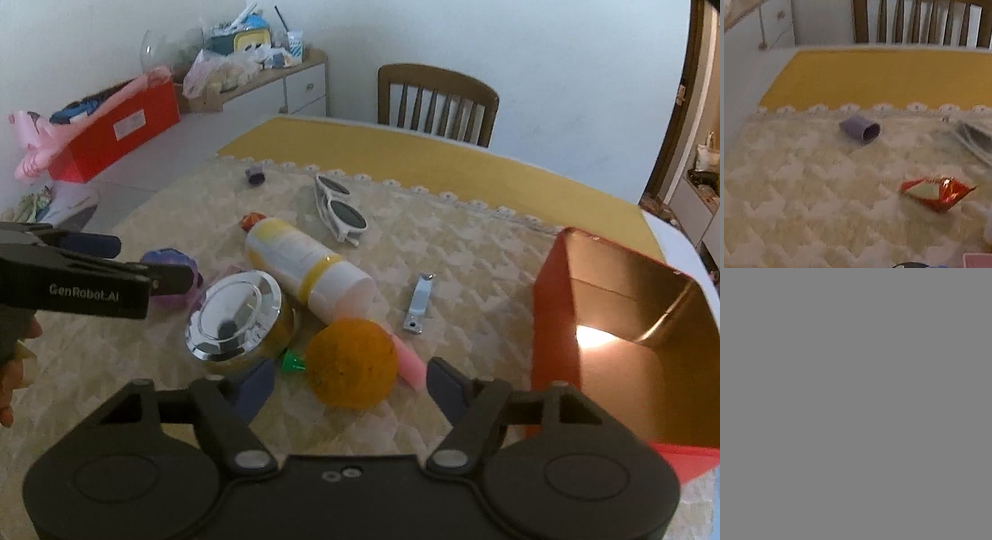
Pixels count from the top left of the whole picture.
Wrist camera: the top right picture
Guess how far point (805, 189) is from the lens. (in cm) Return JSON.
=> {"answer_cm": 27.9}
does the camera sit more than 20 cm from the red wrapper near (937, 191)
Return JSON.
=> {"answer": true}
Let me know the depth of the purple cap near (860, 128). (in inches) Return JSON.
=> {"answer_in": 12.5}
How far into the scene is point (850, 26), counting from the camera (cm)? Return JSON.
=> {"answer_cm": 116.5}
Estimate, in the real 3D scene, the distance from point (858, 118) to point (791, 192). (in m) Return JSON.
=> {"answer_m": 0.097}
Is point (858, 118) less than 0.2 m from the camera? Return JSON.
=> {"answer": false}
